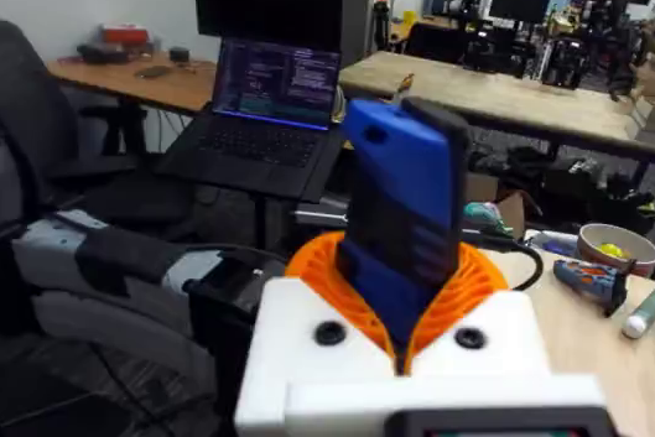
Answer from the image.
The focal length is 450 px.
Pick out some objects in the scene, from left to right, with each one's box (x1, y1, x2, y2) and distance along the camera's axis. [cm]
black laptop: [157, 38, 343, 201], 108.7 cm
black office chair: [405, 24, 464, 64], 365.6 cm
cardboard box: [466, 173, 525, 239], 123.3 cm
blue power tool: [553, 260, 635, 318], 71.4 cm

